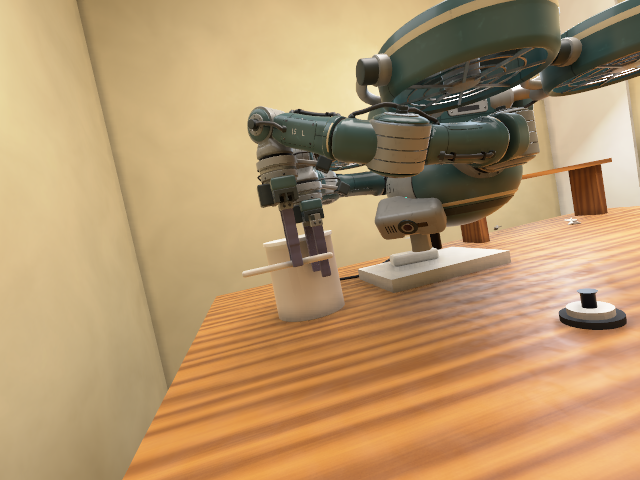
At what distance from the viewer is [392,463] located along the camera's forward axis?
283 millimetres

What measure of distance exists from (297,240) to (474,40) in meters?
0.355

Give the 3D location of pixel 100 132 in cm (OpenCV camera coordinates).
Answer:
(-109.8, -53.8, 162.0)

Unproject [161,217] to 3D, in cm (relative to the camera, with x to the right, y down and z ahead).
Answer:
(-87.0, -12.3, 177.7)

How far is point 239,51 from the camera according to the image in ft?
6.067

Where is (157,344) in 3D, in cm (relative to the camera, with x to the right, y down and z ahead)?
(-89.6, 57.6, 178.5)

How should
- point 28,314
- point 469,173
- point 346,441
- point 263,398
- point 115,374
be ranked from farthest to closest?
point 115,374 > point 28,314 > point 469,173 > point 263,398 > point 346,441

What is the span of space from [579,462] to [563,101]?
104.04 inches

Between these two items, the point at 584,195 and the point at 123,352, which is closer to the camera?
the point at 123,352

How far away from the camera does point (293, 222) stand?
1.765 feet

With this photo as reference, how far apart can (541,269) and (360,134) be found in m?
0.632

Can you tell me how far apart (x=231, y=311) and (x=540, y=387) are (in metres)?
0.815

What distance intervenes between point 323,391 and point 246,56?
6.399ft

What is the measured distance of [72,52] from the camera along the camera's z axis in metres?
1.490

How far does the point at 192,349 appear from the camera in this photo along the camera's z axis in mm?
699

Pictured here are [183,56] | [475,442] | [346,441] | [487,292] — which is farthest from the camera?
[183,56]

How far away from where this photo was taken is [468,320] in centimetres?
56.1

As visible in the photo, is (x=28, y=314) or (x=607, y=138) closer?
(x=28, y=314)

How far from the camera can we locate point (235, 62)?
1.846 meters

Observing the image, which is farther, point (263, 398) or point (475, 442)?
point (263, 398)

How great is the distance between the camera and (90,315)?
1168 mm

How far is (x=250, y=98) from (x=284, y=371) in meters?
1.737

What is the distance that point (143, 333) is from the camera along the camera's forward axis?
1.625 meters
